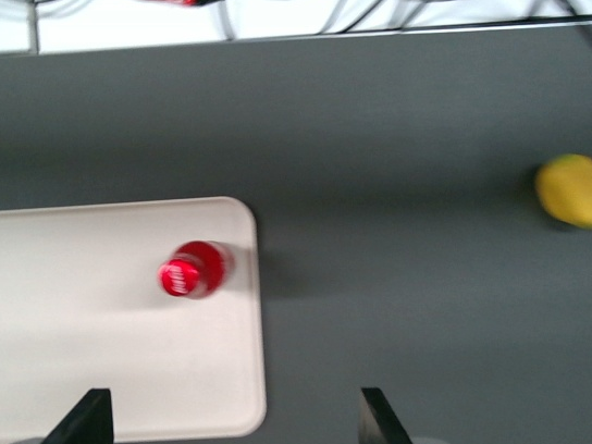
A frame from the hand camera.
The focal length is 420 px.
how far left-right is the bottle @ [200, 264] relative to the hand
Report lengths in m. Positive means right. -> -0.034
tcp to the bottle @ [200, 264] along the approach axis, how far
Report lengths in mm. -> 166
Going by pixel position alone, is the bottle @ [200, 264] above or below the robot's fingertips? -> above
